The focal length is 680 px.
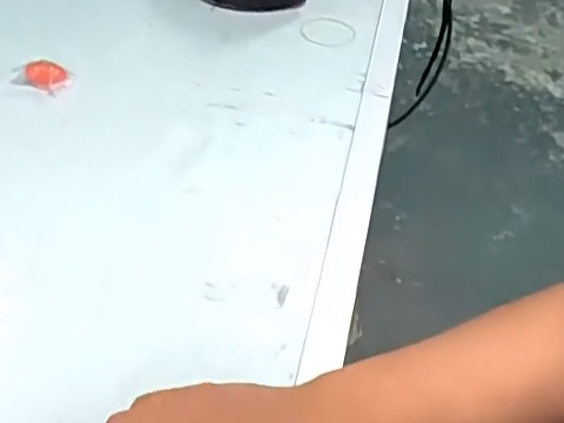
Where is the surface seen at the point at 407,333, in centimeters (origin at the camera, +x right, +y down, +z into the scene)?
(22.7, 22.1, 124.4)

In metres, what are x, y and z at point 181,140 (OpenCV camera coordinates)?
(-0.080, -0.057, 0.538)

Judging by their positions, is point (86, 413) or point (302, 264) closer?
point (86, 413)

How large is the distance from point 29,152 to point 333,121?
0.244 metres

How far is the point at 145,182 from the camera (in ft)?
1.622

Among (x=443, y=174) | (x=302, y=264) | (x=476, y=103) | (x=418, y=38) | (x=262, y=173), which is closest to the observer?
(x=302, y=264)

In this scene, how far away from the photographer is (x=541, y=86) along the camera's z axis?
5.738 ft

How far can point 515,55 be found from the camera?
1885 millimetres

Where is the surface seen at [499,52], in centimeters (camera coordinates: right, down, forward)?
(60.7, -44.4, 190.3)

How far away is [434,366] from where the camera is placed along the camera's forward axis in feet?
1.141

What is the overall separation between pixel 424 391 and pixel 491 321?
0.193ft

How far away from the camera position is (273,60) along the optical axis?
59.7 centimetres

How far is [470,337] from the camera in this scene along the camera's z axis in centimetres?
35.9

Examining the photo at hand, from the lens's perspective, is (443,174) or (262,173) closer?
(262,173)

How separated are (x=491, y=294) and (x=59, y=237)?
0.963 metres

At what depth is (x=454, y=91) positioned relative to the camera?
68.10 inches

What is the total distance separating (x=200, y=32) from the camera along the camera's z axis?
0.644 meters

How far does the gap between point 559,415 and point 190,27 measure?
1.532 ft

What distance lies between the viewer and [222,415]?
0.324m

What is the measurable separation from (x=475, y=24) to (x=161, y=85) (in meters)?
1.621

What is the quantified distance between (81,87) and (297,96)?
7.52 inches

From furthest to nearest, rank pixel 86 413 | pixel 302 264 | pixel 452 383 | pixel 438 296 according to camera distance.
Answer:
pixel 438 296 → pixel 302 264 → pixel 86 413 → pixel 452 383
